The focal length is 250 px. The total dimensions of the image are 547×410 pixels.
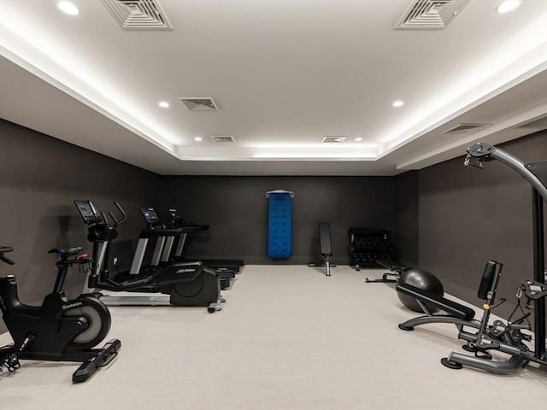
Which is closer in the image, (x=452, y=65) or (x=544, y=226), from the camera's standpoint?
(x=452, y=65)

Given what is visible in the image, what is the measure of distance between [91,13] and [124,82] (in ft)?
3.27

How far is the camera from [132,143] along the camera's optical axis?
382 cm

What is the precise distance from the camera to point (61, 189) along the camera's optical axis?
3.57 meters

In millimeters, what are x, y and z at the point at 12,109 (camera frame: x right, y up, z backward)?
(-2652, 968, -2520)

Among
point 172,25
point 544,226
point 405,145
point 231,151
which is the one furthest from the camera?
point 231,151

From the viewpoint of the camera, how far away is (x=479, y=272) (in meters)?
3.74

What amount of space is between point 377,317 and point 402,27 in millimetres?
3159

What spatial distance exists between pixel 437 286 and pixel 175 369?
343 cm

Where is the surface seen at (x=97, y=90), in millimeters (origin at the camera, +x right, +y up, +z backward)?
(-2028, 1318, -2865)

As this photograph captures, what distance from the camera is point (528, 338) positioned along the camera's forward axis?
2234 mm

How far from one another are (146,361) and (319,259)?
497 centimetres

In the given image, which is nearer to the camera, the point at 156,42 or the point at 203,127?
the point at 156,42

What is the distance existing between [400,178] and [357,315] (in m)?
4.24

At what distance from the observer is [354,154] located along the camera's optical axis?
16.9ft

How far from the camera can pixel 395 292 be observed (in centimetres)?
434

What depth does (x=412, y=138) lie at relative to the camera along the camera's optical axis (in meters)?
3.63

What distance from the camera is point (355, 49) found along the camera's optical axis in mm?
2129

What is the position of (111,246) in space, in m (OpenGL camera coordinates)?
(-3.07, -0.78, -4.70)

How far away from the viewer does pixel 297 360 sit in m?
2.28

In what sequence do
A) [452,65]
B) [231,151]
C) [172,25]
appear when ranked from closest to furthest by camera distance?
[172,25], [452,65], [231,151]

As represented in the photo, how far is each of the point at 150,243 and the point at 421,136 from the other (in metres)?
6.19

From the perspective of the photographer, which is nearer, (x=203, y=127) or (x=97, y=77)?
(x=97, y=77)
